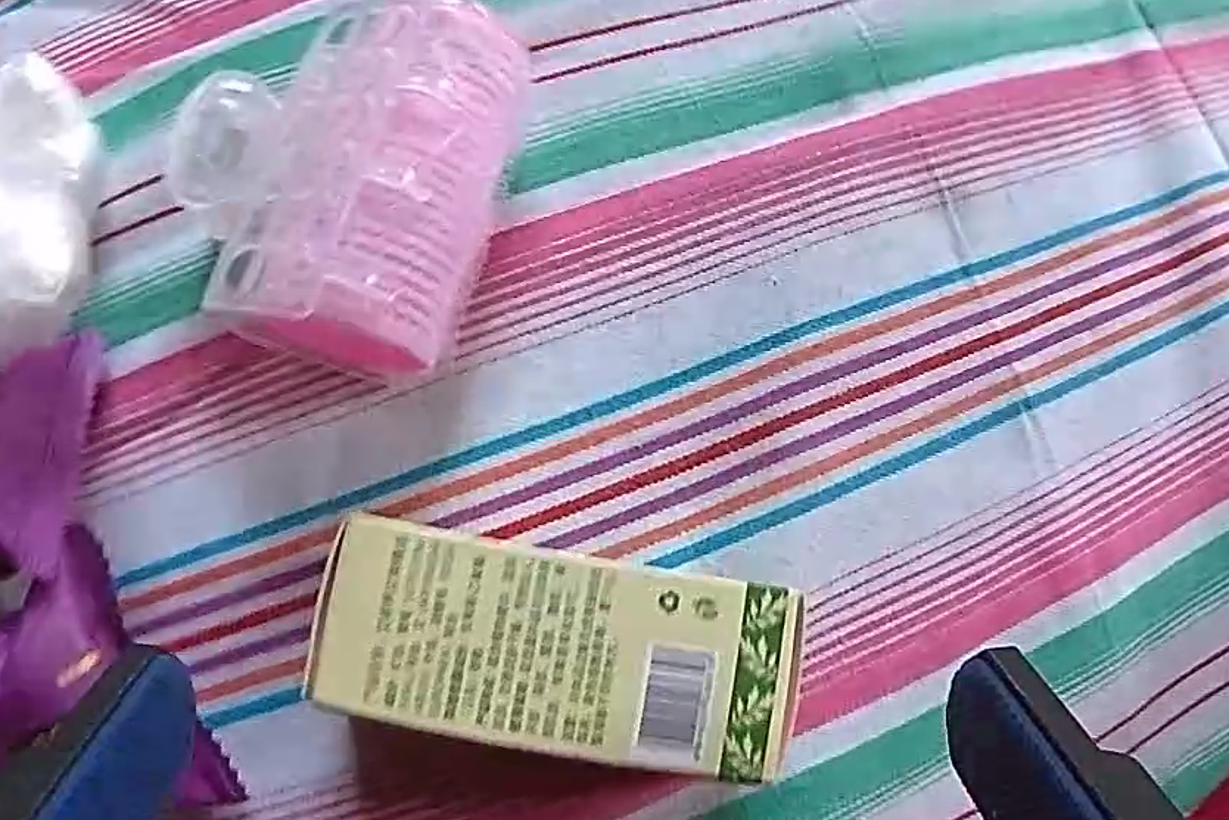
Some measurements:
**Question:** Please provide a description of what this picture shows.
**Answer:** The picture shows a pale yellow-green box with printed text, a clear package with pink cylindrical contents, and shiny purple and white items at the left edge, all on a multicoloured striped cloth, with two dark blue and black gripper fingers at the bottom.

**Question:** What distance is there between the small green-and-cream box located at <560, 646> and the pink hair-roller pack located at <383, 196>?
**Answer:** About 7.6 cm, straight-line.

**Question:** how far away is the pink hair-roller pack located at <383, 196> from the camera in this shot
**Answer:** I'd say 14.3 cm.

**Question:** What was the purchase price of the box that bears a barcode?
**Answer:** The price of the box cannot be determined from this photo.

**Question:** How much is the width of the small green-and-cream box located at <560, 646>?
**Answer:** I'd say 3.0 cm.

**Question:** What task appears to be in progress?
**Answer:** The gripper appears to be positioned to pick up the pale box lying between its fingers, although its ultimate purpose is not clear.

